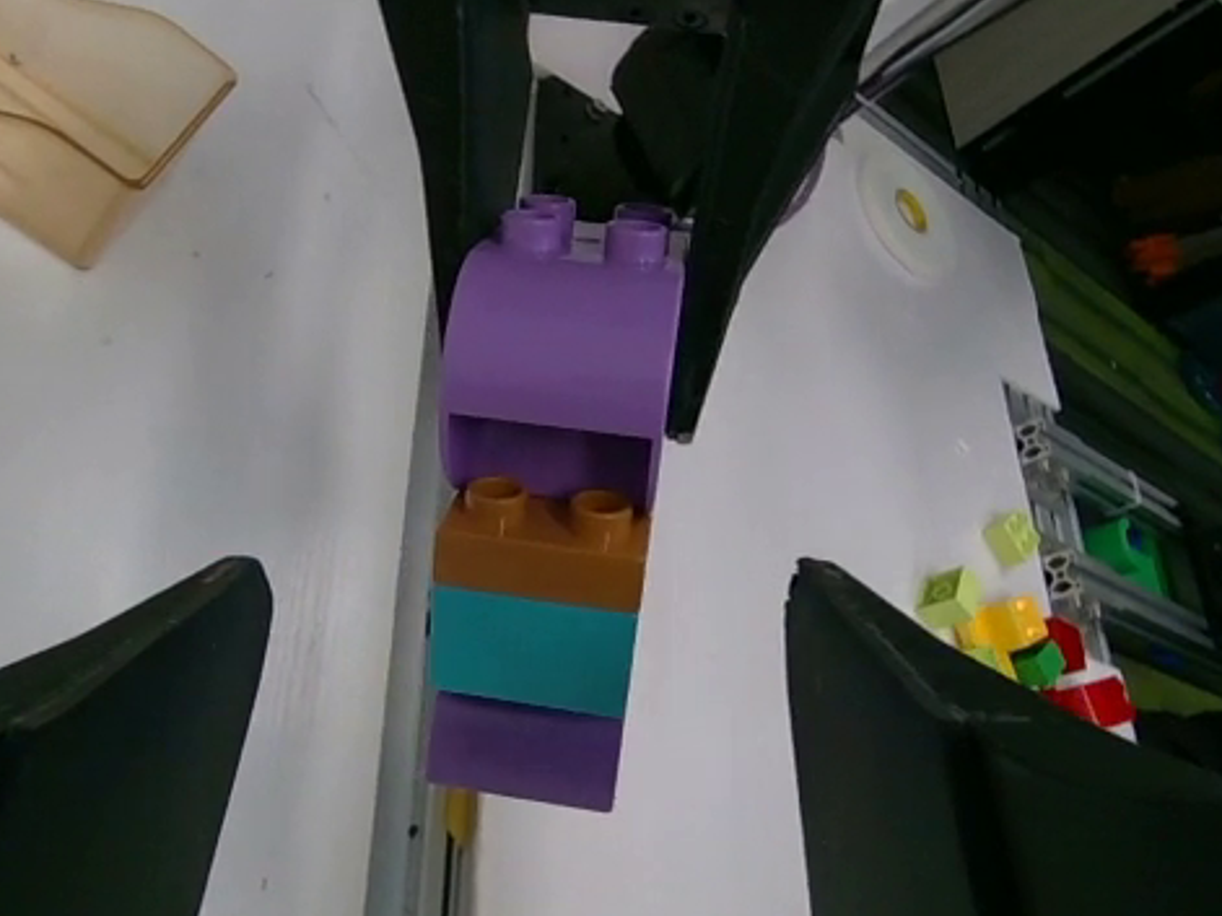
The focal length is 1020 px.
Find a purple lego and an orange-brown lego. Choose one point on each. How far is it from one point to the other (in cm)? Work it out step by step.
Purple lego: at (491, 746), depth ≈ 16.7 cm
Orange-brown lego: at (577, 551), depth ≈ 15.0 cm
Gap across the image ≈ 3.6 cm
Depth gap = 16.7 − 15.0 = 1.7 cm
Straight-line distance = √(gap across the image² + depth gap²) = √(3.6² + 1.7²) = 4.0 cm
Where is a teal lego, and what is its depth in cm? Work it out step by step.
Position in the image: (548, 655)
Edge pixels: (432, 638), (628, 666)
Size in the image = √((628 − 432)² + (666 − 638)²) = 198 px
True size ≈ 3.1 cm
Depth = focal length × true size ÷ size in the image = 1020 × 3.1 ÷ 198 = 16.0 cm
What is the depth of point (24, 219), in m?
0.39
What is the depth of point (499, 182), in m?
0.17
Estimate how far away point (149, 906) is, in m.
0.11
